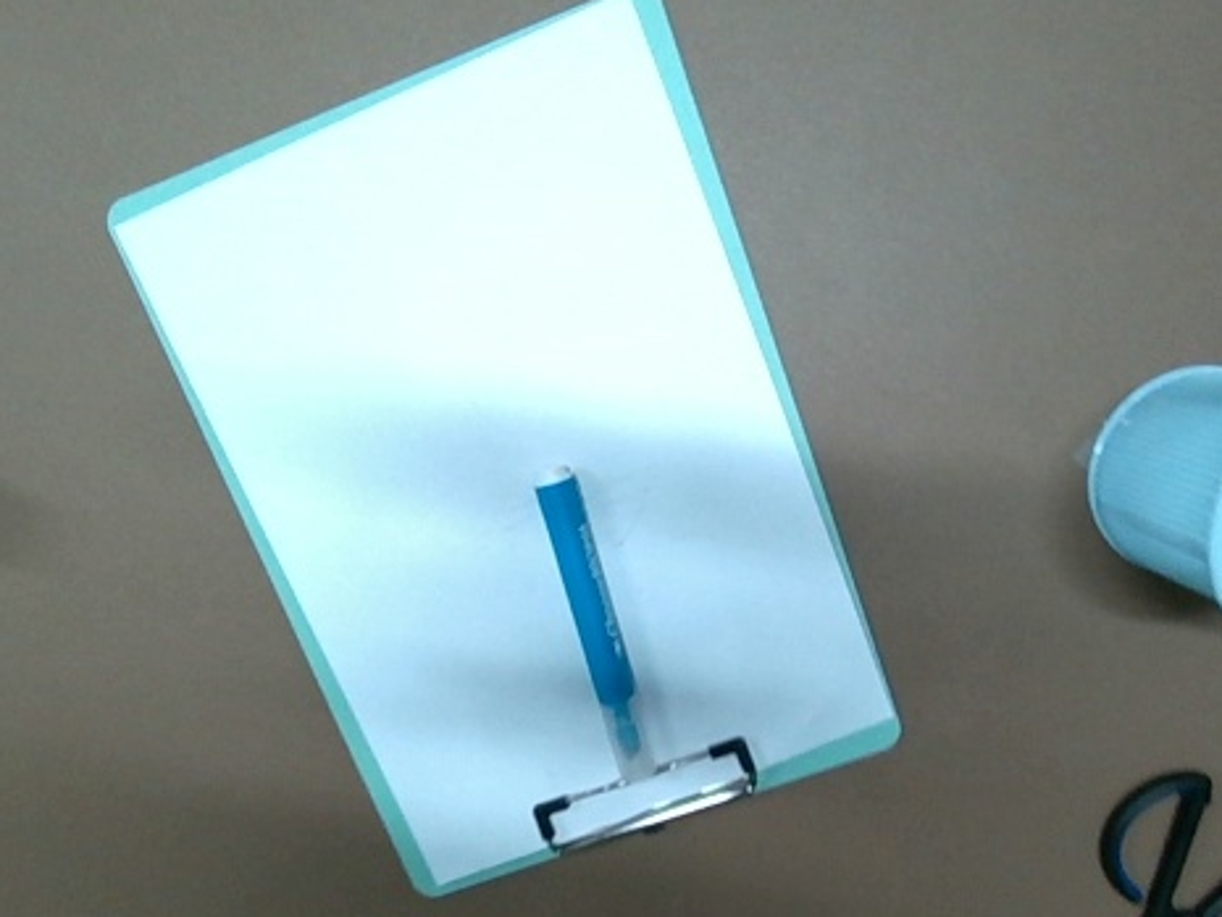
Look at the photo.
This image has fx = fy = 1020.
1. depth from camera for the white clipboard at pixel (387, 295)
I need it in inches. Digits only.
15.3
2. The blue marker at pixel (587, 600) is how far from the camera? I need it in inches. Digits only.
15.8
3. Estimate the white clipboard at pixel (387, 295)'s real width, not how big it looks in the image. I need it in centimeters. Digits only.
22.1
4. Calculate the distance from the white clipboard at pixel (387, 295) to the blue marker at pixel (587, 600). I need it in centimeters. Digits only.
14.0
